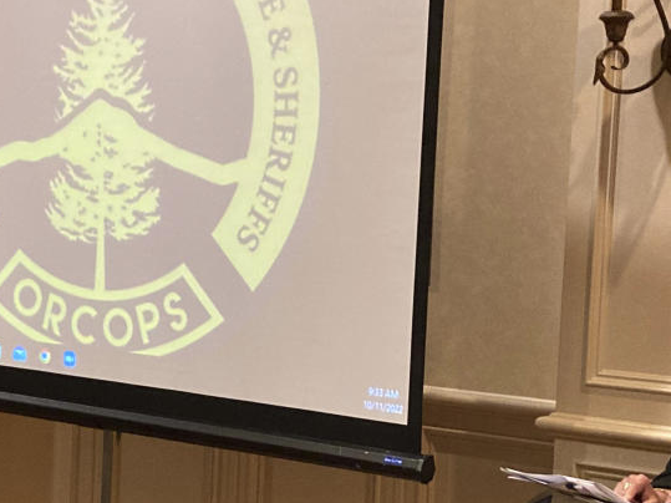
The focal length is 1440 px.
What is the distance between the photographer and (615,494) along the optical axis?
2503 mm

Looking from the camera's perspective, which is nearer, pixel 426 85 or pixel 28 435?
pixel 426 85

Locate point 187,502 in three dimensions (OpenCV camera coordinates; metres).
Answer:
(-0.47, 0.81, 4.70)

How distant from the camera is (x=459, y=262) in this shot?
13.7 ft

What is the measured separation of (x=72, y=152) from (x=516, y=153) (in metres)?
1.28

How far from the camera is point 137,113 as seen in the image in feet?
13.5

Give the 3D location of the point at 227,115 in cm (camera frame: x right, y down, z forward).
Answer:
(-29, -37, 395)

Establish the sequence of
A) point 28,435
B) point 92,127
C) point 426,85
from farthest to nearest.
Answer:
1. point 28,435
2. point 92,127
3. point 426,85

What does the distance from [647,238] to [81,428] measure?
7.16 ft

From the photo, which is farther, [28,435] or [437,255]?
[28,435]

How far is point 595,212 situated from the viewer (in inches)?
145

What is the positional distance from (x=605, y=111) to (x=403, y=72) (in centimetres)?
53

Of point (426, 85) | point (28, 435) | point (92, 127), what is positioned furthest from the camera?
point (28, 435)

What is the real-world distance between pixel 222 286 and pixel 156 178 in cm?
37

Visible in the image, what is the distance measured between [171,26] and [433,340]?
117 cm

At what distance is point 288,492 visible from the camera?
4.49 meters

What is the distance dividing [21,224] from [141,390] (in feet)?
2.14

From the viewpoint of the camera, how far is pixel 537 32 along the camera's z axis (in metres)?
4.02

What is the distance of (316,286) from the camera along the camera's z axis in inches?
149

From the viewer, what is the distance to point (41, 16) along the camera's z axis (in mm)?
4290

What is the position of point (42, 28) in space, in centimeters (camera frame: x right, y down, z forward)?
(-86, -66, 429)

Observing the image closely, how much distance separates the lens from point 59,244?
4251 mm
